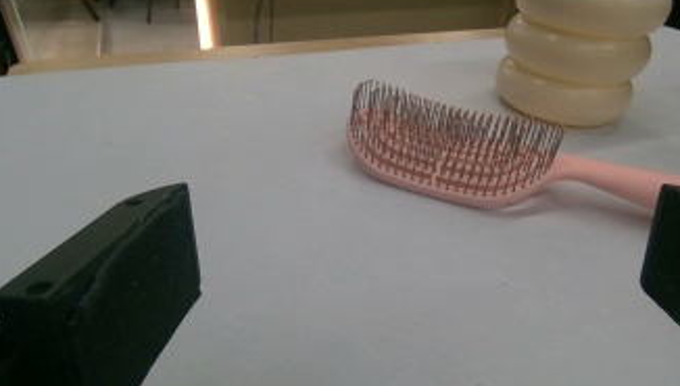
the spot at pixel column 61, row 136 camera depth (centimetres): 28.7
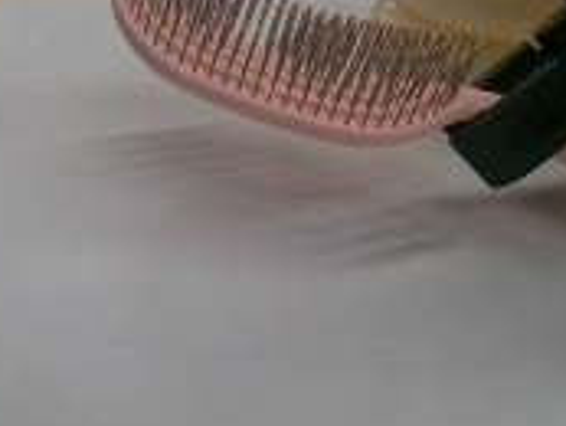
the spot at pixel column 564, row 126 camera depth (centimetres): 23.1
